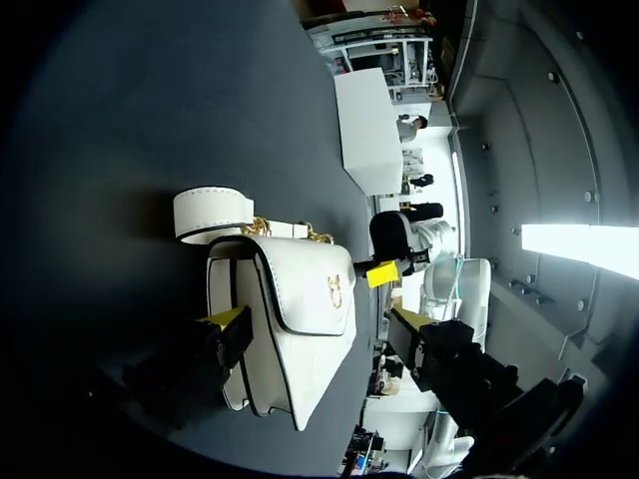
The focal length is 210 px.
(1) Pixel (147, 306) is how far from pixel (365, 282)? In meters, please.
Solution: 0.728 meters
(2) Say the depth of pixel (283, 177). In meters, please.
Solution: 0.236 meters
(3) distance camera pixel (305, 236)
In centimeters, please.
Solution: 27.2 centimeters
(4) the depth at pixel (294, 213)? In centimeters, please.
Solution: 25.8 centimeters
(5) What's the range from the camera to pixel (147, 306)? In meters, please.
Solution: 0.084 meters
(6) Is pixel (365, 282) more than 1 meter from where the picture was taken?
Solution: no
